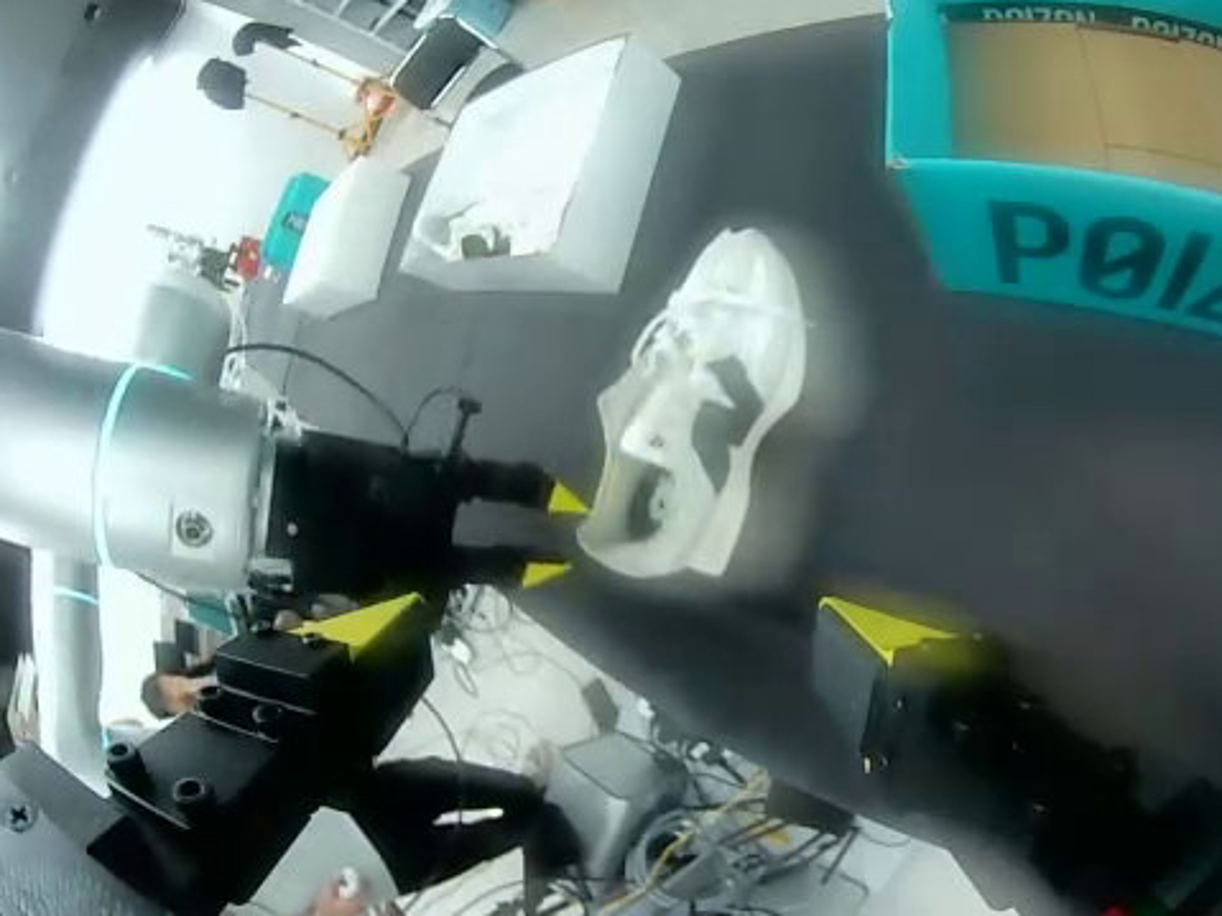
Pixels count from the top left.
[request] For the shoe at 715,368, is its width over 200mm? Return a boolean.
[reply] False
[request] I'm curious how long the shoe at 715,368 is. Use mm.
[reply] I'd put the shoe at 715,368 at 277mm.
